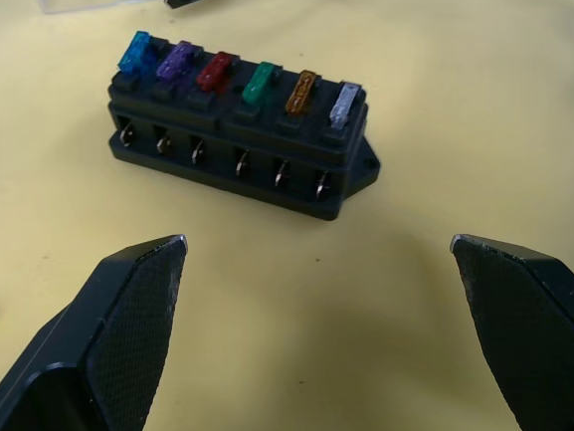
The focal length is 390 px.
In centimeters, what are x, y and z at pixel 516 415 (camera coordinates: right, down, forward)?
(4.4, 3.9, 7.4)

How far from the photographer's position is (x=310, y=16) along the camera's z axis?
8.80 inches

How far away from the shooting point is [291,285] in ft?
0.432

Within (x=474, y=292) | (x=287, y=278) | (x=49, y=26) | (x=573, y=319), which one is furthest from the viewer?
(x=49, y=26)

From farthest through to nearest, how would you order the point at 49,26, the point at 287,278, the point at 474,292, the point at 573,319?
the point at 49,26 → the point at 287,278 → the point at 474,292 → the point at 573,319

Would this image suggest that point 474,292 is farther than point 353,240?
No

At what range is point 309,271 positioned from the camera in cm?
13.6

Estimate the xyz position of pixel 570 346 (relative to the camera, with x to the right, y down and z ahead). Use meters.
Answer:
(0.045, 0.021, 0.061)

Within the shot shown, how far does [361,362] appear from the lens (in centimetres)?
11.0

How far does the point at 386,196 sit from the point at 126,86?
0.105 metres

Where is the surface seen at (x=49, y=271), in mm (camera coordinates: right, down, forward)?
(-83, 19, 133)

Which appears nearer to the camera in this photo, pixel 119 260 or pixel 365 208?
pixel 119 260

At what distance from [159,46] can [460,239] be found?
0.127 meters

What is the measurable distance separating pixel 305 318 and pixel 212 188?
6.6cm

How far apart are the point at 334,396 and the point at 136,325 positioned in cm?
6.2

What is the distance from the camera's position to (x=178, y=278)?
0.097 meters

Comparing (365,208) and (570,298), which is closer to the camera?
(570,298)

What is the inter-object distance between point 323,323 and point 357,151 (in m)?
0.069

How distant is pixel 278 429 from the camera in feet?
0.336

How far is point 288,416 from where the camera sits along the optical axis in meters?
0.105

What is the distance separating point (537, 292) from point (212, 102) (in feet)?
0.366

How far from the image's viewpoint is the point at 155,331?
0.079m

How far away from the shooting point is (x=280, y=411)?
0.346ft
